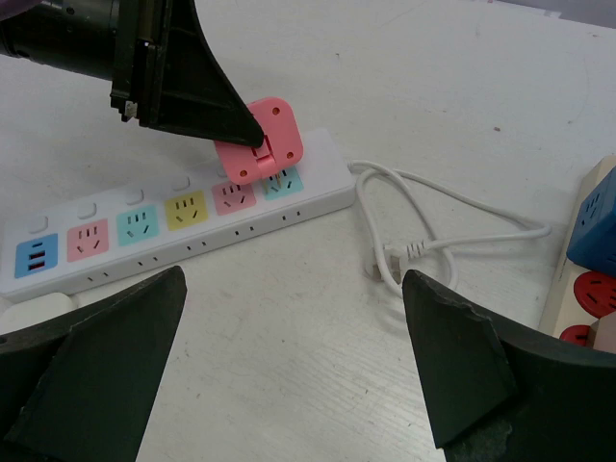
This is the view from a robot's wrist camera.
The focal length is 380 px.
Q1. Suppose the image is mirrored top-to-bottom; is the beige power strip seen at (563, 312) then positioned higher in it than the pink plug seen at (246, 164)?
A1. yes

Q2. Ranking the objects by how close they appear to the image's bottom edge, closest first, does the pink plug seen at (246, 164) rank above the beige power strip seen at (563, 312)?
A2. no

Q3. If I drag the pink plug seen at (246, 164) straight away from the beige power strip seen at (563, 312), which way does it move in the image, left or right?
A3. left

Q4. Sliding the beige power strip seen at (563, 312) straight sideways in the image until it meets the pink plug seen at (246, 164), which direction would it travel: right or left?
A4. left

